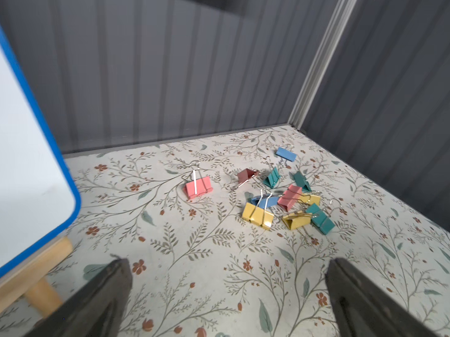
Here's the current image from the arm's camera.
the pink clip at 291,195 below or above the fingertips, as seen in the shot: Above.
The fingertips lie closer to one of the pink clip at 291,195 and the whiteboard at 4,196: the whiteboard.
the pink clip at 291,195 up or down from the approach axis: Down.
